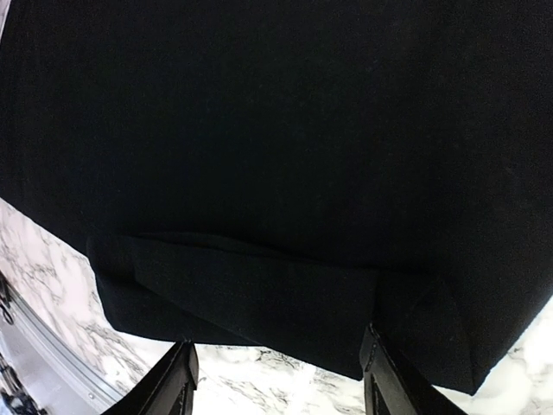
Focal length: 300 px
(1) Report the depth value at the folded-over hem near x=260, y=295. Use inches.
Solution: 5.7 inches
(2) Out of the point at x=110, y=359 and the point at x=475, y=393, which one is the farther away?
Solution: the point at x=110, y=359
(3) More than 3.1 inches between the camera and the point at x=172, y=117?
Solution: yes
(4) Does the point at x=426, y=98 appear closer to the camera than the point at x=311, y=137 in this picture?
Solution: yes
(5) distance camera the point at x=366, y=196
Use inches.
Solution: 5.1 inches
